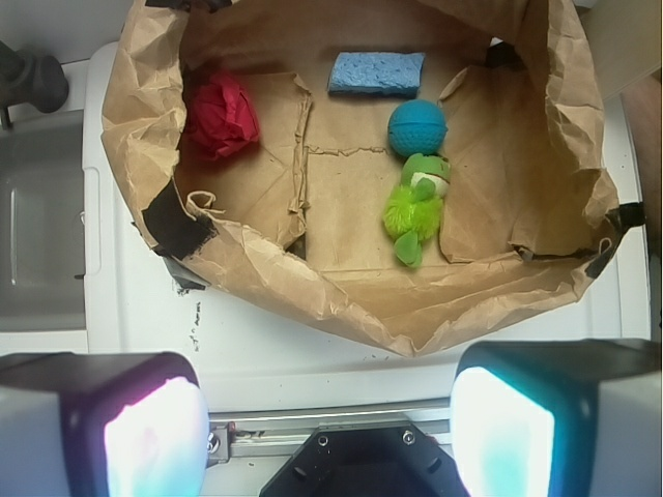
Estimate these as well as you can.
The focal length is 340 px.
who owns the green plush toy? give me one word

unknown

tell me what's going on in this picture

an open, crumpled brown bag on a white surface holds a few small things, including a ball, a sponge, a green plush toy and a crumpled red item, with two glowing gripper fingers at the bottom.

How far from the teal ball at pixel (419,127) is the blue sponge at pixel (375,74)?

5.5 cm

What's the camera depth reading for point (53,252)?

28.5 cm

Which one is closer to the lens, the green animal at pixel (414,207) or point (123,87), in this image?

point (123,87)

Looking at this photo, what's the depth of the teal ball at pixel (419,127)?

22.3 cm

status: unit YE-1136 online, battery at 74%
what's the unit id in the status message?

YE-1136

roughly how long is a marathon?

about 42 km

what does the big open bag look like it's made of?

brown paper

